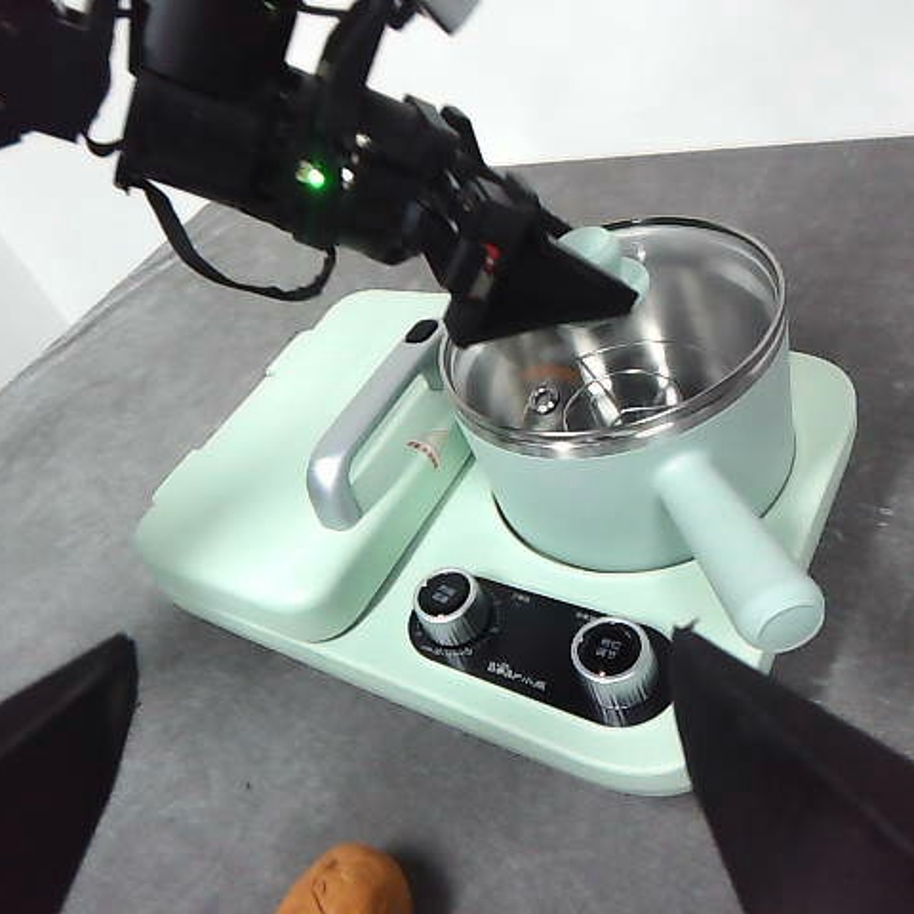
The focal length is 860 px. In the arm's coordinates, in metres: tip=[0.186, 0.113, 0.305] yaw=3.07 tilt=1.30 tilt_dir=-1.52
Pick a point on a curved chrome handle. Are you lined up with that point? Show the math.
Curved chrome handle: pixel (330, 486)
Where the gripper would land if lowered vertically: below the picture
Error right in the picture ≈ -0.105 m
Error up in the picture ≈ 0.252 m
Picture right, in the arm's axes = (cos(yaw), sin(yaw)) = (cos(3.07), sin(3.07)) = (-0.997, 0.072)
Picture up, in the arm's axes = (-sin(yaw), cos(yaw)) = (-0.072, -0.997)
Move = error right × picture right + error up × picture up = -0.105 × (-0.997, 0.072) + 0.252 × (-0.072, -0.997) = (0.087, -0.259) m
Goal = tip + move = (0.186, 0.113) + (0.087, -0.259) = (0.273, -0.146) m
Length of the move = √(0.087² + (-0.259)²) = 0.273 m
Lined up (within 0.02 m)? 0.273 ≥ 0.02, so no
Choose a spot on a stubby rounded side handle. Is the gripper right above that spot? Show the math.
Stubby rounded side handle: pixel (774, 604)
Where the gripper would land if lowered vertically: below the picture
Error right in the picture ≈ 0.069 m
Error up in the picture ≈ 0.122 m
Picture right, in the arm's axes = (cos(yaw), sin(yaw)) = (cos(3.07), sin(3.07)) = (-0.997, 0.072)
Picture up, in the arm's axes = (-sin(yaw), cos(yaw)) = (-0.072, -0.997)
Move = error right × picture right + error up × picture up = 0.069 × (-0.997, 0.072) + 0.122 × (-0.072, -0.997) = (-0.078, -0.117) m
Goal = tip + move = (0.186, 0.113) + (-0.078, -0.117) = (0.108, -0.004) m
Length of the move = √((-0.078)² + (-0.117)²) = 0.141 m
Lined up (within 0.02 m)? 0.141 ≥ 0.02, so no
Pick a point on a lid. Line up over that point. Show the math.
Lid: pixel (558, 395)
Where the gripper would land if lowered vertically: below the picture
Error right in the picture ≈ 0.017 m
Error up in the picture ≈ 0.268 m
Picture right, in the arm's axes = (cos(yaw), sin(yaw)) = (cos(3.07), sin(3.07)) = (-0.997, 0.072)
Picture up, in the arm's axes = (-sin(yaw), cos(yaw)) = (-0.072, -0.997)
Move = error right × picture right + error up × picture up = 0.017 × (-0.997, 0.072) + 0.268 × (-0.072, -0.997) = (-0.036, -0.266) m
Goal = tip + move = (0.186, 0.113) + (-0.036, -0.266) = (0.150, -0.153) m
Length of the move = √((-0.036)² + (-0.266)²) = 0.268 m
Already lined up (within 0.02 m)? 0.268 ≥ 0.02, so no
